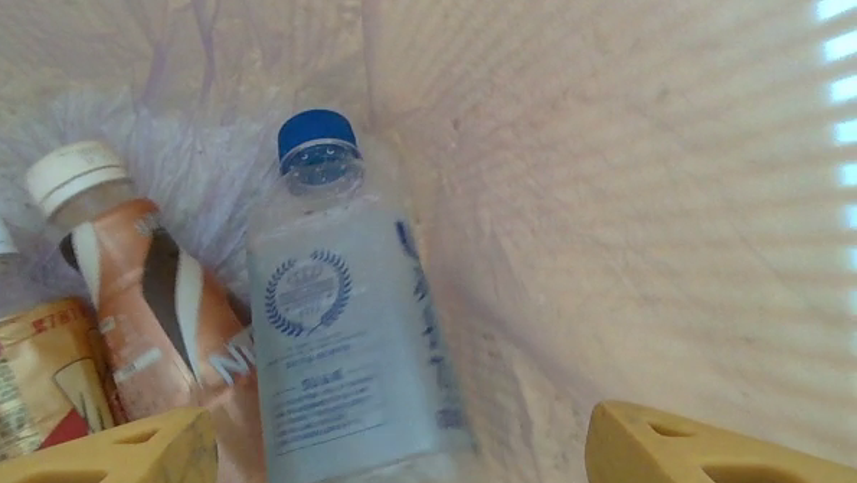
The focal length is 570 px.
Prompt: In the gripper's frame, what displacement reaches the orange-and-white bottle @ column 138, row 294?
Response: left: 87mm, then down: 31mm, then forward: 90mm

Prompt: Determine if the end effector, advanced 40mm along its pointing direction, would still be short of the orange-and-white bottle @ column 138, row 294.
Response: yes

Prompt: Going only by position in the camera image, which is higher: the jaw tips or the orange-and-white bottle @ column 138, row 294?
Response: the orange-and-white bottle @ column 138, row 294

